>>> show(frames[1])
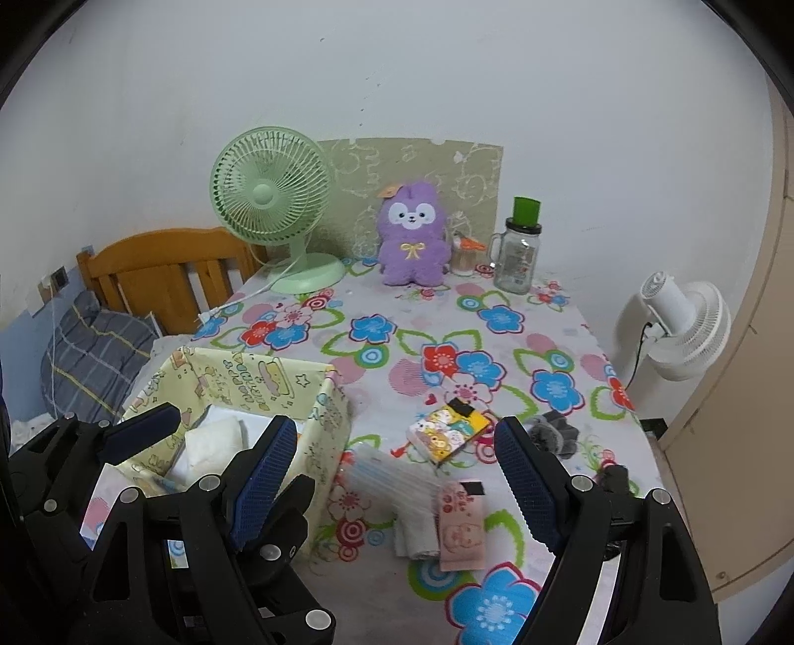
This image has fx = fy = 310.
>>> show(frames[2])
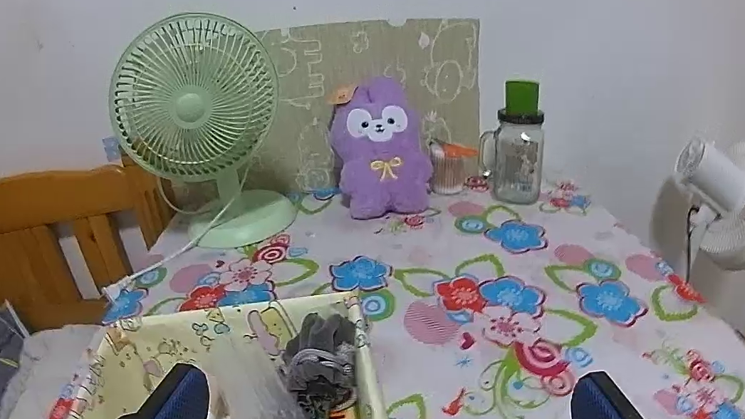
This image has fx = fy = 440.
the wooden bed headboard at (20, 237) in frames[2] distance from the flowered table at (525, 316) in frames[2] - 37 inches
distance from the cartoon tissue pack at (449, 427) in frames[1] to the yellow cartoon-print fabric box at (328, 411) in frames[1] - 5 inches
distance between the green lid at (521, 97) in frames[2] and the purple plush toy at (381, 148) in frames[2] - 9 inches
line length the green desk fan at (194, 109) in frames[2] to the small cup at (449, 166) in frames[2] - 16 inches
